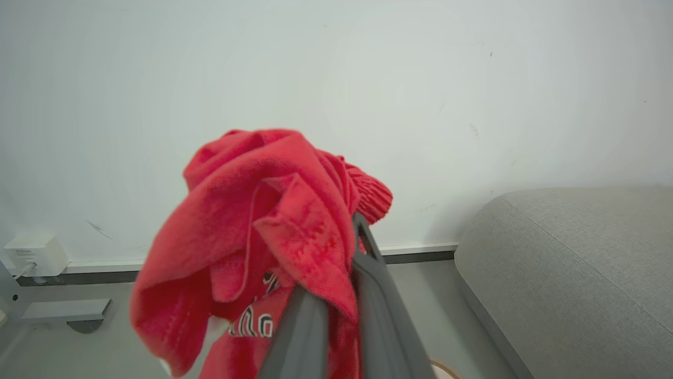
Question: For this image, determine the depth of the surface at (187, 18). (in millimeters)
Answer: 427 mm

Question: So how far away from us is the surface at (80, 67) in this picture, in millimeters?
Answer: 431 mm

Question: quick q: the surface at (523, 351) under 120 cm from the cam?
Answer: yes

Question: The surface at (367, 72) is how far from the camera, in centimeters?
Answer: 52.4 cm

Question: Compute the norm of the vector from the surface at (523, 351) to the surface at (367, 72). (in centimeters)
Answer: 63.1 cm

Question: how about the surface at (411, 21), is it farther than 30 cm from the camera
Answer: yes

